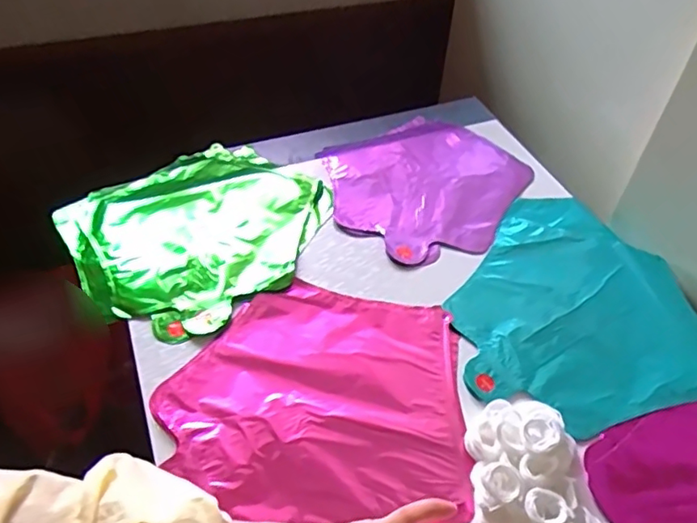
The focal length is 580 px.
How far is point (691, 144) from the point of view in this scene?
563 mm

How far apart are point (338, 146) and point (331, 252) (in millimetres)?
196

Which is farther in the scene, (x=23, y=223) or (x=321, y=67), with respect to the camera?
(x=23, y=223)

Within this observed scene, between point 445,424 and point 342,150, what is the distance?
381 mm

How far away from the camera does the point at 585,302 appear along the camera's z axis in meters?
0.540

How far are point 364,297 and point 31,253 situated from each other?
1050 mm

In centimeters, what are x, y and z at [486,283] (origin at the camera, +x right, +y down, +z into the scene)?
(13.4, 2.2, 55.7)

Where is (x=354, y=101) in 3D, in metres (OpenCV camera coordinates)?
(0.012, -0.306, 1.102)

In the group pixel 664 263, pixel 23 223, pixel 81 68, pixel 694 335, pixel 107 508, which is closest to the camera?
pixel 107 508

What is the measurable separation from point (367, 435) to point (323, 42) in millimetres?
737

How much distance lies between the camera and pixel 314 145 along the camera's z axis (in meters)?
0.724

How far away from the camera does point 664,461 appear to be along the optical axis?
0.437 meters

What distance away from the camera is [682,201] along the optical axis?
22.97 inches

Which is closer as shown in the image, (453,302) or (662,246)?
(453,302)

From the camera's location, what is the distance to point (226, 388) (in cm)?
46.5

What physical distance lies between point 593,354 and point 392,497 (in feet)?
0.728

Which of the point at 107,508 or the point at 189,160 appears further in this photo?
the point at 189,160

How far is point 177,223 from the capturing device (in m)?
0.594

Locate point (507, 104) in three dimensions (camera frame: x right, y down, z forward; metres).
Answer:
(0.330, -0.325, 1.195)

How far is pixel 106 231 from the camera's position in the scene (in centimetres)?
60.3

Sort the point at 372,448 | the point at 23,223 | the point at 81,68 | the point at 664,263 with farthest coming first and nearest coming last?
the point at 23,223 → the point at 81,68 → the point at 664,263 → the point at 372,448

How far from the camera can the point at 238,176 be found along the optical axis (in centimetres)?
65.9

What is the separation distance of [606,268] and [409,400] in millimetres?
258
